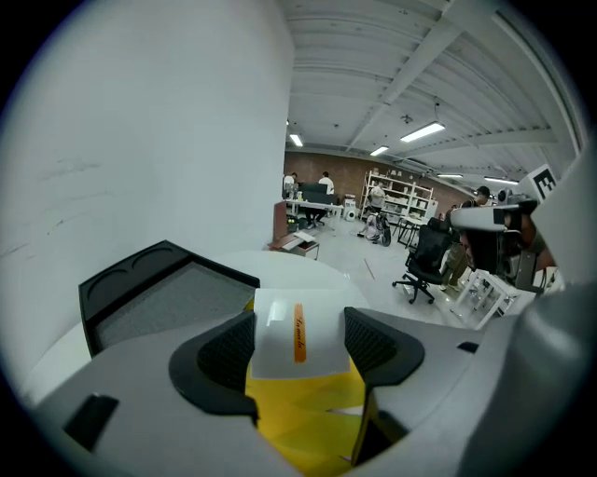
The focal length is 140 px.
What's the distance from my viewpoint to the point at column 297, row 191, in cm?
355.4cm.
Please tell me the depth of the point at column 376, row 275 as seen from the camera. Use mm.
2090mm.
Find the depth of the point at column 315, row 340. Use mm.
85mm.
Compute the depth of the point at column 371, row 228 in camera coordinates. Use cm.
372.2cm.
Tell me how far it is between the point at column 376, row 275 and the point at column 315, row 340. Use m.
2.417m.
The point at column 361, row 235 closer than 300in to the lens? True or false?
True.
